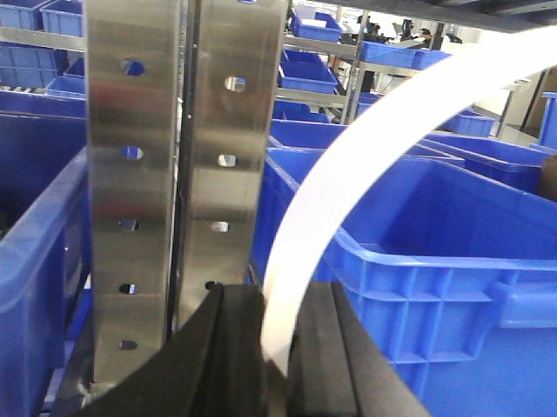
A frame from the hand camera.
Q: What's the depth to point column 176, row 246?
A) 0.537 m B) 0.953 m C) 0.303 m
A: C
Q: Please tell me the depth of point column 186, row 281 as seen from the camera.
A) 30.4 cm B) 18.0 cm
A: A
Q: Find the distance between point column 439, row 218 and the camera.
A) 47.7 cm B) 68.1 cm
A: B
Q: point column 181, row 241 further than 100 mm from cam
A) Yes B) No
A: A
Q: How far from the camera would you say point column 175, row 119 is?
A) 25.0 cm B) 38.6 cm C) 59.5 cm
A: A
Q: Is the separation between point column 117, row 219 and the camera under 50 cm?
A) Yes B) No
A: A
